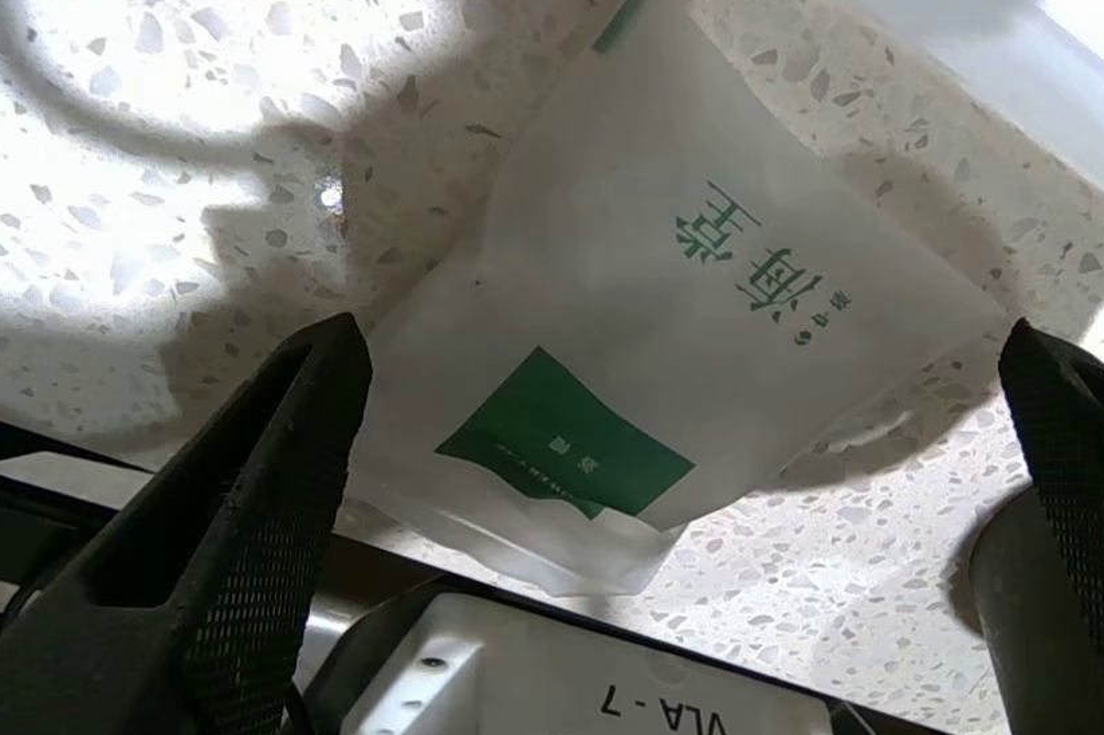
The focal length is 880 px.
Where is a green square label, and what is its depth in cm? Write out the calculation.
Pixel: (568, 440)
Opposite edges: (486, 398), (638, 514)
Span in the image = sqrt((638 - 486)**2 + (514 - 398)**2) = 191 px
Physical span ~ 3.1 cm
Depth = focal length * physical span / span in the image = 880 * 3.1 / 191 = 14.3 cm
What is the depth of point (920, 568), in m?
0.188
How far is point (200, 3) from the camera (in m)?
0.104
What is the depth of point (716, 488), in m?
0.138
